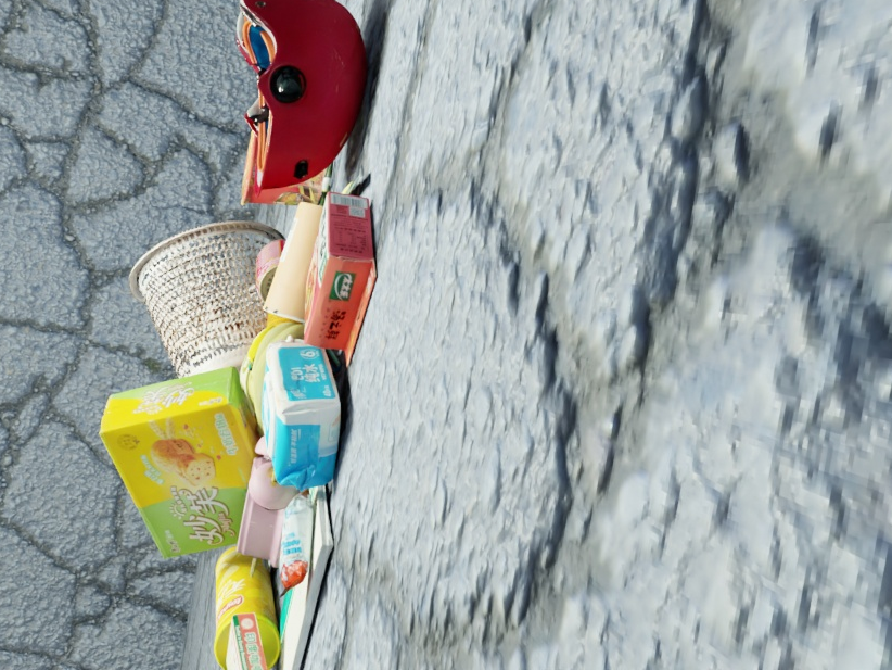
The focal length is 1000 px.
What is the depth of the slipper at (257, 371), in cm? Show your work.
Edge pixels: (303, 324), (259, 429)
True size across the view ≈ 12.3 cm
Size in the image = √((303 - 259)² + (429 - 324)²) = 114 px
Depth = focal length · true size / size in the image = 1000 · 12.3 / 114 = 107.9 cm
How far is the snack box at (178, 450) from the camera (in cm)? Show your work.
Edge pixels: (165, 381), (203, 551)
True size across the view ≈ 20.1 cm
Size in the image = √((203 - 165)² + (551 - 381)²) = 174 px
Depth = focal length · true size / size in the image = 1000 · 20.1 / 174 = 115.5 cm
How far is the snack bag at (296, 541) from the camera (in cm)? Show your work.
Edge pixels: (301, 493), (292, 587)
True size across the view ≈ 8.6 cm
Size in the image = √((301 - 292)² + (587 - 493)²) = 94 px
Depth = focal length · true size / size in the image = 1000 · 8.6 / 94 = 91.5 cm
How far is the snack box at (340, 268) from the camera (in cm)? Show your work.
Edge pixels: (360, 196), (327, 350)
True size across the view ≈ 14.9 cm
Size in the image = √((360 - 327)² + (350 - 196)²) = 157 px
Depth = focal length · true size / size in the image = 1000 · 14.9 / 157 = 94.9 cm
